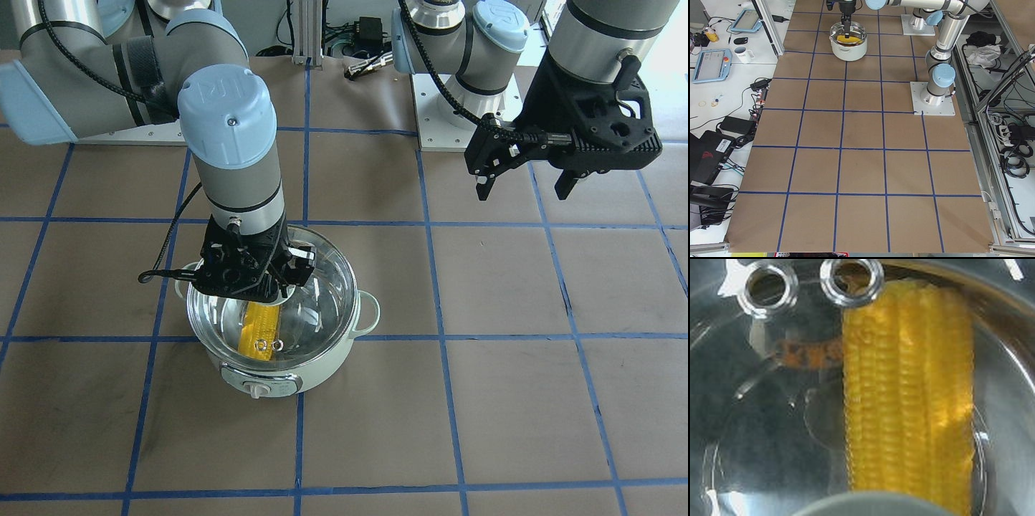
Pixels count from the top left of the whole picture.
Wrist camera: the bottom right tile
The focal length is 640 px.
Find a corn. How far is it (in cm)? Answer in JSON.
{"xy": [909, 393], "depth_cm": 23.4}
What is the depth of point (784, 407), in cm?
27.4
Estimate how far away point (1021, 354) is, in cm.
24.3
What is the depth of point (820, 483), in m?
0.279
